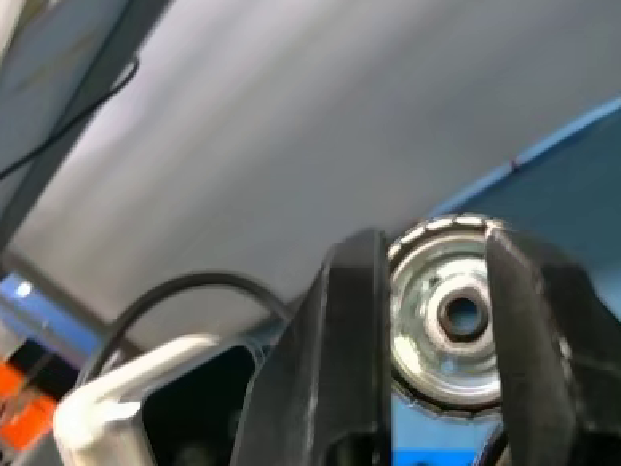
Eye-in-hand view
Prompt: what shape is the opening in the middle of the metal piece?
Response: The opening is roughly round.

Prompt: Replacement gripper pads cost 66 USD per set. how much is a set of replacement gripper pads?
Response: A set of replacement gripper pads costs 66 USD.

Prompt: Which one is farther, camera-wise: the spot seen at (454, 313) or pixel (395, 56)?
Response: pixel (395, 56)

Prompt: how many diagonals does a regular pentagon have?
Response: Five diagonals.

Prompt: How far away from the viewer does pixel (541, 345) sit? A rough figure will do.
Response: 3 inches

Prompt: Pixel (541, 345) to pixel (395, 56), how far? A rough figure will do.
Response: 25 inches

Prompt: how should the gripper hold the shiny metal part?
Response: Grip it squarely by its outer rim with both jaws and keep the force moderate so it doesn't slip or twist.

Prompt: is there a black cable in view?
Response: Yes, there is.

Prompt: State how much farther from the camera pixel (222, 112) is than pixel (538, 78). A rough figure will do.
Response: 7 inches

